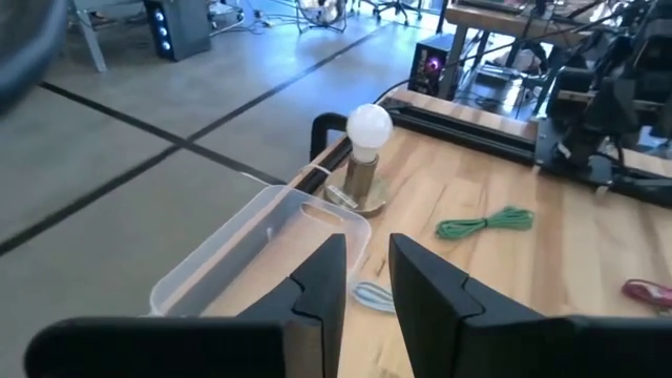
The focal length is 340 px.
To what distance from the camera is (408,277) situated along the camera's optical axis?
8.4 centimetres

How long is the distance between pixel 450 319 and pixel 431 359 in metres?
0.016

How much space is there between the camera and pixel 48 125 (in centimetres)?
221.0

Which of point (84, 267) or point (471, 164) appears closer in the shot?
point (471, 164)

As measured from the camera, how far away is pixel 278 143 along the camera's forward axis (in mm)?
2230

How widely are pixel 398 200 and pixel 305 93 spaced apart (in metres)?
2.450

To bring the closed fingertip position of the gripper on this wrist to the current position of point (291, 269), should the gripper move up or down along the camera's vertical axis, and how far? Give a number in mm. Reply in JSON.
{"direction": "down", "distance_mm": 74}

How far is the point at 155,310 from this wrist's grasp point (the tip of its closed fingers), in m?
0.270

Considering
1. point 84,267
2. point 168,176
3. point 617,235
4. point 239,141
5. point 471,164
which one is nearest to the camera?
point 617,235

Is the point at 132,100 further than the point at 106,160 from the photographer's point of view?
Yes

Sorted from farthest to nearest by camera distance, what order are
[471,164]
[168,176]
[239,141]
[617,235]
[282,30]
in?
1. [282,30]
2. [239,141]
3. [168,176]
4. [471,164]
5. [617,235]

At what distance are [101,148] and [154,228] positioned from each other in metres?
0.863

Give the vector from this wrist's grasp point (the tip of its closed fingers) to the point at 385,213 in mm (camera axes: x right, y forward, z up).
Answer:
(61, 397, -13)

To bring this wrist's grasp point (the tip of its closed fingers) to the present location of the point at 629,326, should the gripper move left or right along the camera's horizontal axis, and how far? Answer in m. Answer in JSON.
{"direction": "right", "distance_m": 0.020}

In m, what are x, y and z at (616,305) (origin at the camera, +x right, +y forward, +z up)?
(0.338, 0.408, -0.137)

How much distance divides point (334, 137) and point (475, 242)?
0.326m

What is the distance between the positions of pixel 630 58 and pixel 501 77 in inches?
101.54

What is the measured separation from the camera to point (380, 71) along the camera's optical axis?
3.281 meters

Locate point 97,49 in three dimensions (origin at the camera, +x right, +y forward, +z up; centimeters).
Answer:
(-202.8, 282.6, 119.8)

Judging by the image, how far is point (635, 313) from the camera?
400 millimetres

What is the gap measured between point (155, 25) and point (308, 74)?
1.453 metres

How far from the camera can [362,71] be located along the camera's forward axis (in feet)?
10.672

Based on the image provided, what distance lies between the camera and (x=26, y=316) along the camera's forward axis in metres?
1.225

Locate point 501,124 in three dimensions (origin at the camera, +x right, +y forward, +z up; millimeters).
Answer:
(347, 720, 144)

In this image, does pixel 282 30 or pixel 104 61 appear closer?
pixel 104 61

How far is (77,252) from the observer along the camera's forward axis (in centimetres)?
145.4

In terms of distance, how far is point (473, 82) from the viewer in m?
2.652
